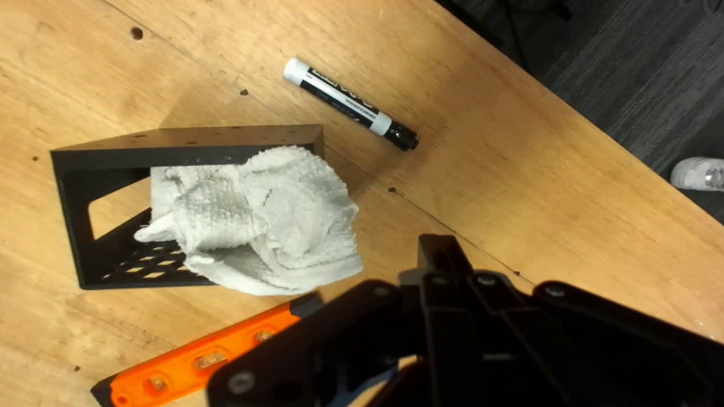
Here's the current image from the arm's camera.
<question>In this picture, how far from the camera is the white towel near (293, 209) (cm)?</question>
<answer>Around 20.4cm.</answer>
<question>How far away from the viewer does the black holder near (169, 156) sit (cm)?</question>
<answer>Around 21.3cm.</answer>
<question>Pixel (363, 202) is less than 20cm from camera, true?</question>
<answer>No.</answer>
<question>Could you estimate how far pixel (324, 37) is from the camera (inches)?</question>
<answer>Around 12.9in.</answer>
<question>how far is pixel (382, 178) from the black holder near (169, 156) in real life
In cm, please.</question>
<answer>Around 18.7cm.</answer>
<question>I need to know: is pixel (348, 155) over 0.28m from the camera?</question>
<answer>Yes.</answer>
